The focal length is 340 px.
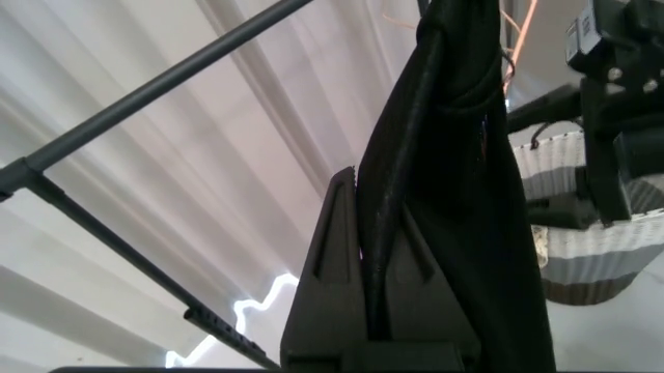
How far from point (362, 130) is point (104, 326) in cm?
109.7

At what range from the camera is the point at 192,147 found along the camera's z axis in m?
0.974

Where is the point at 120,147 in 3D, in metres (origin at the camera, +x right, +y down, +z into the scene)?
(-0.537, -0.104, 0.879)

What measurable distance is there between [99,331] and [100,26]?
34.72 inches

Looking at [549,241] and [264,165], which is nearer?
[549,241]

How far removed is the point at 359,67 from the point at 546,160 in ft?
2.193

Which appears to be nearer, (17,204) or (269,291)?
(17,204)

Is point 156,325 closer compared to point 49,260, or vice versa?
point 49,260

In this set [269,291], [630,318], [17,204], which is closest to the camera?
[17,204]

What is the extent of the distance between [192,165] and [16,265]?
1.603 ft

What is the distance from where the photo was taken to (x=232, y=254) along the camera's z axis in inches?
48.16

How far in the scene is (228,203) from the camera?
1114 millimetres

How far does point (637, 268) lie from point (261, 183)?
3.671 feet

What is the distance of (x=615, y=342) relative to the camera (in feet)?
3.136

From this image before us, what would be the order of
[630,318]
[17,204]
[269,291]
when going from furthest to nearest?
[269,291] → [630,318] → [17,204]

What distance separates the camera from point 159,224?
3.370 ft

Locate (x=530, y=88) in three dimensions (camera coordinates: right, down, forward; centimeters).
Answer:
(102.5, -49.7, 167.6)

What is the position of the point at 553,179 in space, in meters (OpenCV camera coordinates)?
(0.734, -0.025, 1.080)

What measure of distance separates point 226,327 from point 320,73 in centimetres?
79.7

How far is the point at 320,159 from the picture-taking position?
1254mm

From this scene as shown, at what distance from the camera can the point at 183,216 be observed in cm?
105.7

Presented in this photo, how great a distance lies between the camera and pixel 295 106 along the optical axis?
1.104 meters

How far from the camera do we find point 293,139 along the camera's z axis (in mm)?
1157
